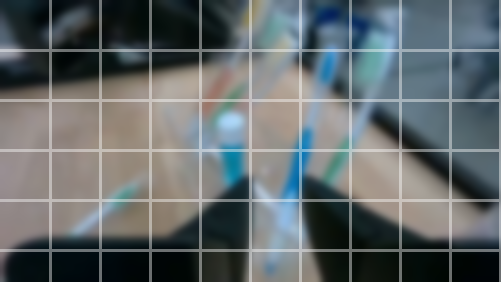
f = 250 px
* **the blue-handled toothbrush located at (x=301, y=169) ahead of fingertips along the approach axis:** 7.8 centimetres
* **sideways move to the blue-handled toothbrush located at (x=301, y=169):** right by 2.8 centimetres
